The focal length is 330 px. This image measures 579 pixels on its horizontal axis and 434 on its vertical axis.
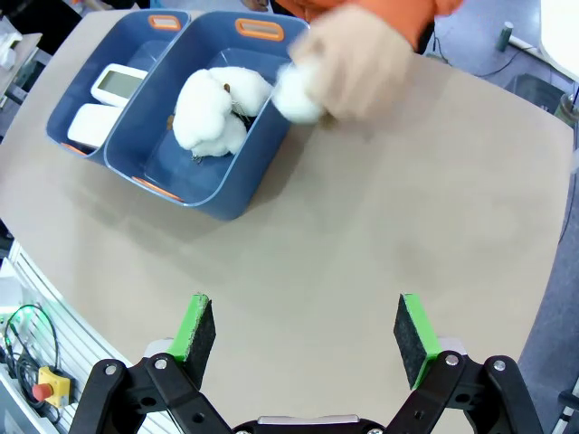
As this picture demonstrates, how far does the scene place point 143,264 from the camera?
1.431 ft

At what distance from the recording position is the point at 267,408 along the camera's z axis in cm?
35.5

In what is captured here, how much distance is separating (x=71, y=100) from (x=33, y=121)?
0.922 feet

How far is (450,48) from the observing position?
4.548 feet

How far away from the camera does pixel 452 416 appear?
304 millimetres

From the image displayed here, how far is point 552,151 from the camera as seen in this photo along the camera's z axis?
0.35 m

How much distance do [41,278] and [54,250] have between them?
291 millimetres

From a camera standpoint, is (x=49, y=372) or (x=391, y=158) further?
(x=49, y=372)

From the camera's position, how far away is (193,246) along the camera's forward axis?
0.42 meters

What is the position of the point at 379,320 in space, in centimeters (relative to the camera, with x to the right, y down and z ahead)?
(10.2, 11.1, 35.5)

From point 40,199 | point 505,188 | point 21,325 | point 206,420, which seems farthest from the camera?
point 21,325

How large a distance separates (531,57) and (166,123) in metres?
1.88

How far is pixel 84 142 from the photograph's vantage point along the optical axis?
0.44 meters

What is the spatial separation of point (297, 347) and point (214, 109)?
0.968 feet

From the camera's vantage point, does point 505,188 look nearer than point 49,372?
Yes

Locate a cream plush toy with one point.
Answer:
[213, 108]

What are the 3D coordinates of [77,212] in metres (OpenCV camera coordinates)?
(-0.372, -0.018, 0.491)

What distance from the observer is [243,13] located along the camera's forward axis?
0.40 m
